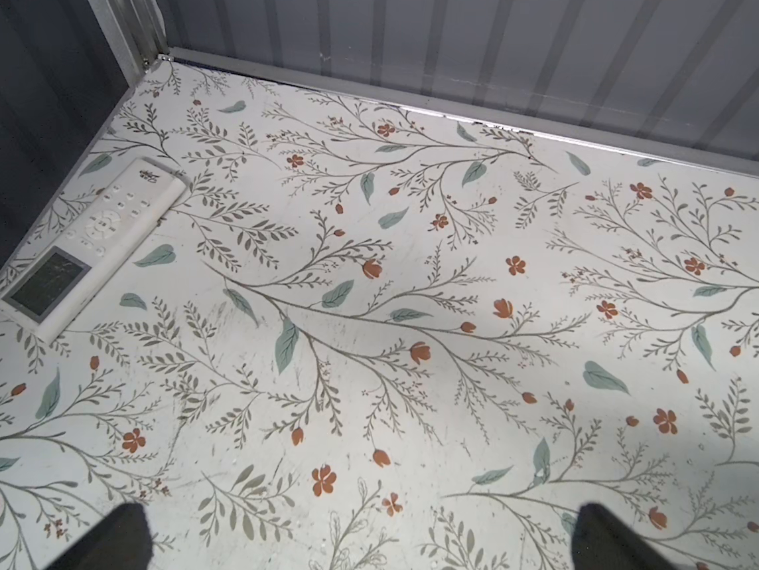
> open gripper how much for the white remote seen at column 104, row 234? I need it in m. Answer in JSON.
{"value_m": 0.053}
